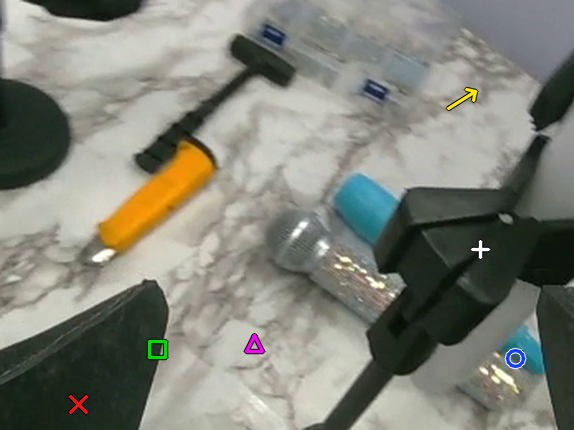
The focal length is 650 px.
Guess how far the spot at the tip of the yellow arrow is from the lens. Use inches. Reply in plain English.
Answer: The image puts the spot at the tip of the yellow arrow at a depth of 30.1 inches.
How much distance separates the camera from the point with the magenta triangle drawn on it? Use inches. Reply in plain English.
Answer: The scene depth at the point with the magenta triangle drawn on it is 19.2 inches.
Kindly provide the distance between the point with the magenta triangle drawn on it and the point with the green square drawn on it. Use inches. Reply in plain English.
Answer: Between the point with the magenta triangle drawn on it and the point with the green square drawn on it, the distance is 13.5 inches.
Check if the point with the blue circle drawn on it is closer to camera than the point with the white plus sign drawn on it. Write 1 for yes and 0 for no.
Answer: 0
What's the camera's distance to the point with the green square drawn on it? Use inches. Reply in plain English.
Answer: The point with the green square drawn on it sits 6.0 inches from the camera.
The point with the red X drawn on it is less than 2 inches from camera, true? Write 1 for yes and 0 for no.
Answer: 0
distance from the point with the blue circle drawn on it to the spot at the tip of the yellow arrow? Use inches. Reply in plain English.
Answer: The direct distance between the point with the blue circle drawn on it and the spot at the tip of the yellow arrow works out to 14.4 inches.
